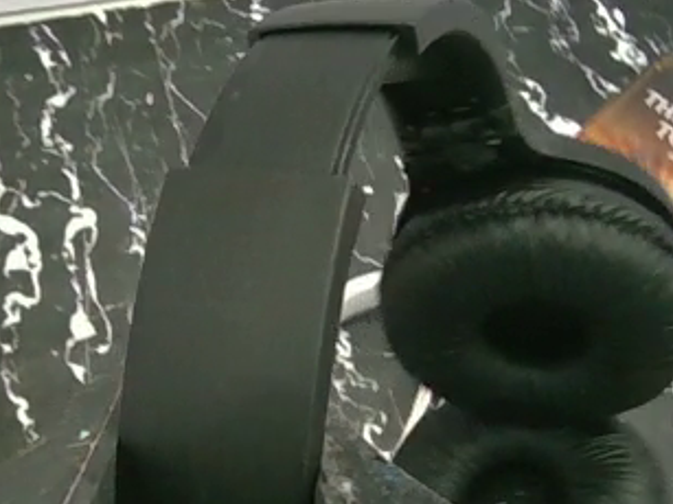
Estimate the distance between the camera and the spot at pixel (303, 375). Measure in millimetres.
~105 millimetres

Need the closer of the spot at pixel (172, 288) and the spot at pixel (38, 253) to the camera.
the spot at pixel (172, 288)

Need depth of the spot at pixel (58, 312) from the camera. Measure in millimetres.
~559 millimetres

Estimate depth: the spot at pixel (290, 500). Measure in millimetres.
~105 millimetres

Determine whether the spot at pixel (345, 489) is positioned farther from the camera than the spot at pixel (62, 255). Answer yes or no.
no

